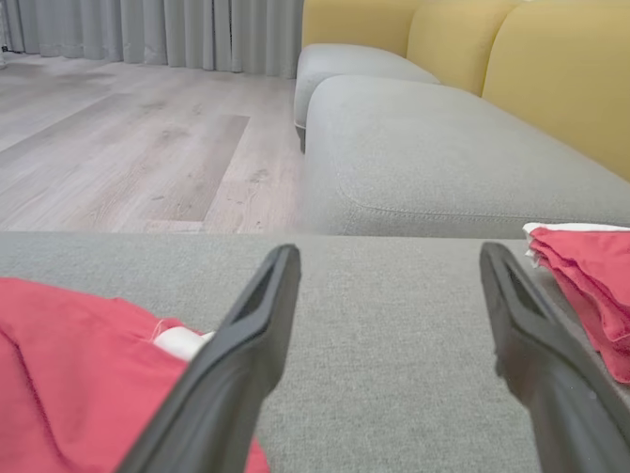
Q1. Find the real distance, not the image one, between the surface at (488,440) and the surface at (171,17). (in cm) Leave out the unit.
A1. 363.6

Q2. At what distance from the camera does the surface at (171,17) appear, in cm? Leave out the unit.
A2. 329.1

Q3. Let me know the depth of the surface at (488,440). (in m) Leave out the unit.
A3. 0.213

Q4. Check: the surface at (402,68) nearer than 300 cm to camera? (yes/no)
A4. yes

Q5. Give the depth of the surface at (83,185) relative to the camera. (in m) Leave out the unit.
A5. 1.420

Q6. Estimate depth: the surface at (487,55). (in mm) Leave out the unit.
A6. 1537

